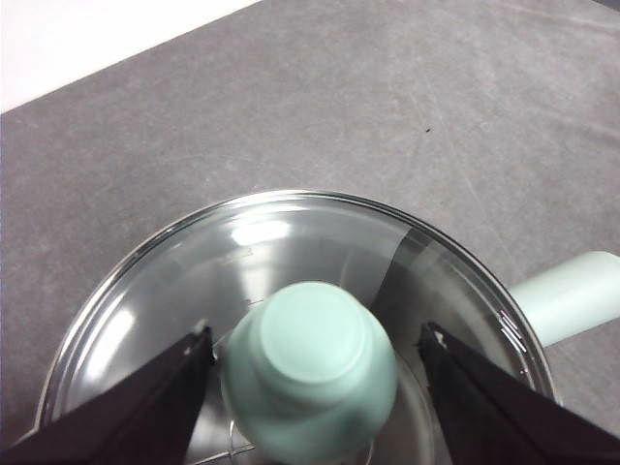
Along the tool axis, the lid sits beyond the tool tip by 5.3 centimeters.
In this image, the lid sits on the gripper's left.
